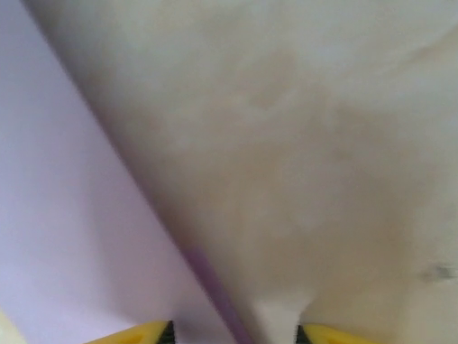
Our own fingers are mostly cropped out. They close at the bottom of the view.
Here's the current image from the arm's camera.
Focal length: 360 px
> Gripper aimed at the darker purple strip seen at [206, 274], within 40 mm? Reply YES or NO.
YES.
